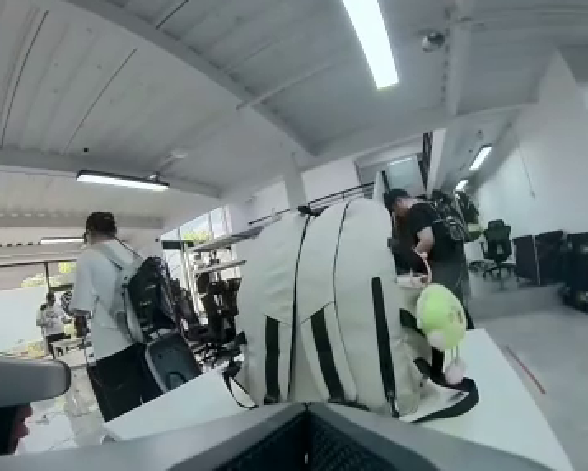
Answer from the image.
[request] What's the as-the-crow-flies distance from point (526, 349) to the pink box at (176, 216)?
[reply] No pink box visible
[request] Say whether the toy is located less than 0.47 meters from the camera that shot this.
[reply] Yep
